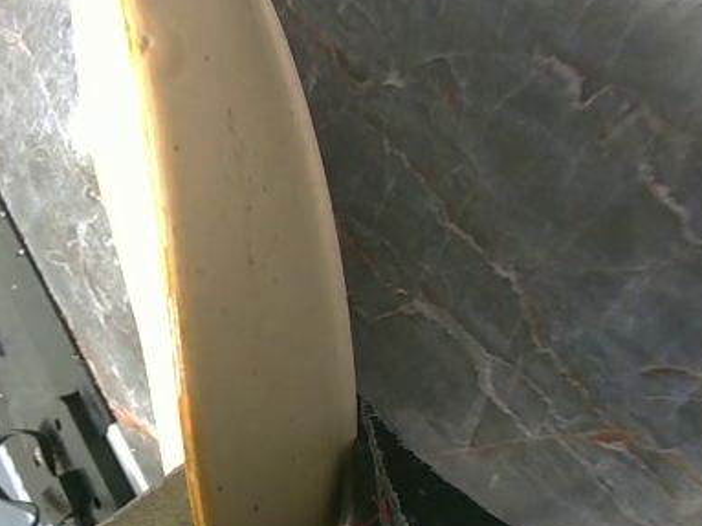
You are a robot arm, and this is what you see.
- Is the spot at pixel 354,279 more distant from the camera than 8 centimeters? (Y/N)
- Y
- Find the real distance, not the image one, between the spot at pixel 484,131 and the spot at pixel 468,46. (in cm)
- 1.8 centimeters
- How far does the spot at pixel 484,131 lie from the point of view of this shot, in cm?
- 16.1 centimeters.
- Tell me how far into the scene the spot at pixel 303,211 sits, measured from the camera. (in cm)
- Close to 10.0 centimeters.
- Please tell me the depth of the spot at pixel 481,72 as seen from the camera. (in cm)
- Around 15.9 centimeters.
